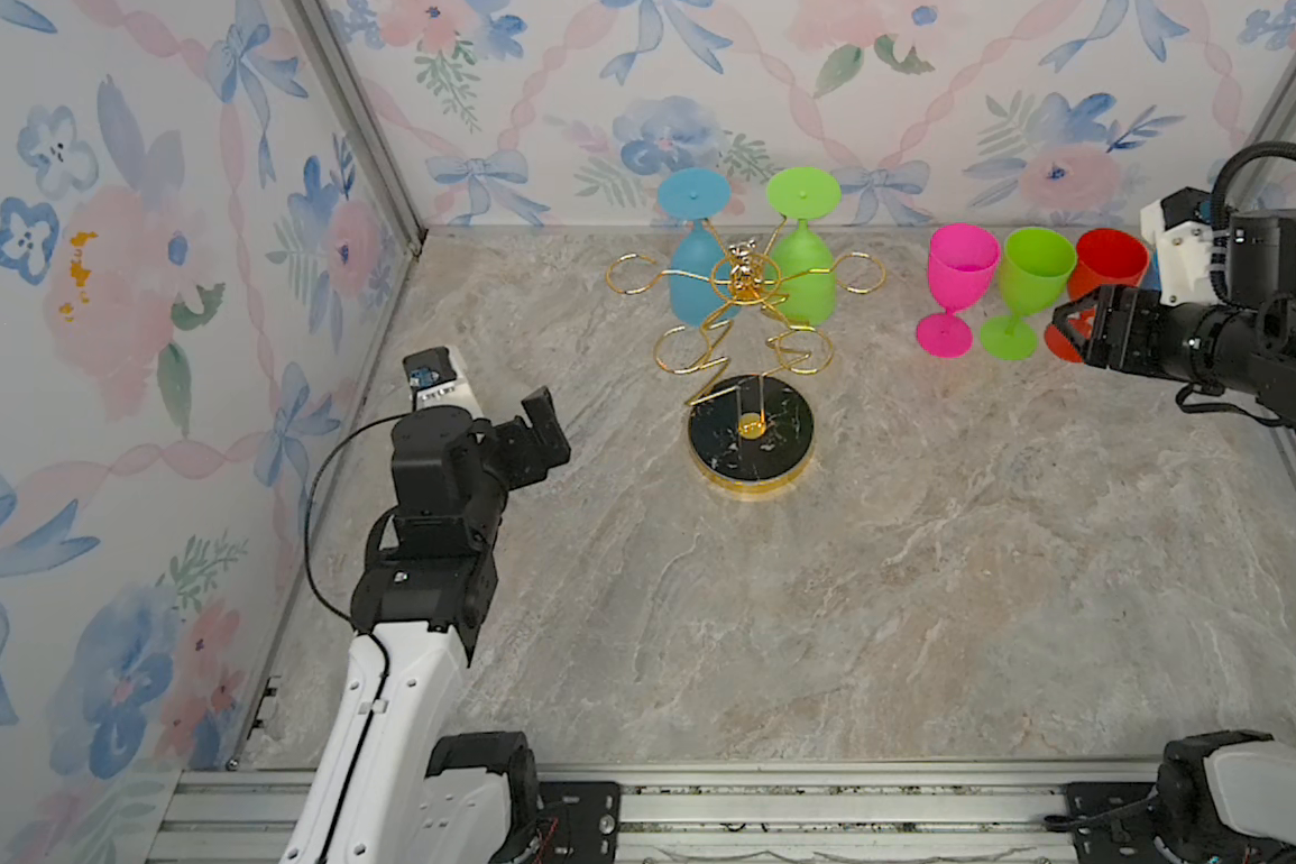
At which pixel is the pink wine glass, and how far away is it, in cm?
(962, 264), 101.1 cm
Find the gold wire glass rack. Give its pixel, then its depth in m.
(751, 433), 1.000 m
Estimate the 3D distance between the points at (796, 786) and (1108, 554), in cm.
41.6
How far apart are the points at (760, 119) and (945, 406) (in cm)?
45.0
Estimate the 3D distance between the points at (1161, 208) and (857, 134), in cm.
54.8
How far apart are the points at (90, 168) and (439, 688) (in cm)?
49.5
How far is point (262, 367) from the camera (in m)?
0.90
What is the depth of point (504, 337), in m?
1.11
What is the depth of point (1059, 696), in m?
0.83
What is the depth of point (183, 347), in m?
0.77
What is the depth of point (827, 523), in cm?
95.2
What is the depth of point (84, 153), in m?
0.65
